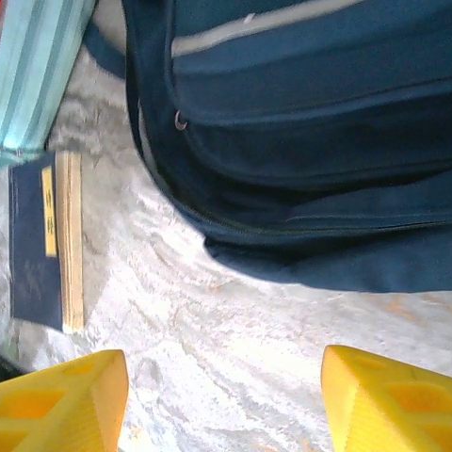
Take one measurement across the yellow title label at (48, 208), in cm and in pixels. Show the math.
True size ~ 9.5 cm
Opposite edges: (46, 167), (51, 256)
Apparent size = sqrt((51 - 46)**2 + (256 - 167)**2) = 89 px
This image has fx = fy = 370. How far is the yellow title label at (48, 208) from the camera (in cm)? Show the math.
Depth = focal length * true size / apparent size = 370 * 9.5 / 89 = 39.5 cm
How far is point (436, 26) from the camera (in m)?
0.146
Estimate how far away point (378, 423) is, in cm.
6.2
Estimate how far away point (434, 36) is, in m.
0.147
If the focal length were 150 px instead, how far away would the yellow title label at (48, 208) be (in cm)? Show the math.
Depth = focal length * true size / apparent size = 150 * 9.5 / 89 = 16.0 cm
